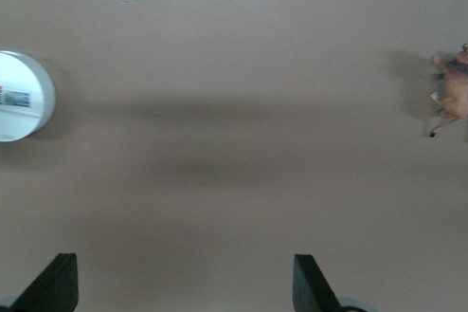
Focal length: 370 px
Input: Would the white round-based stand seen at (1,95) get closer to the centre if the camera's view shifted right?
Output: no
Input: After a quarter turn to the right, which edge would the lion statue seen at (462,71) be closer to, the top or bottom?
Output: bottom
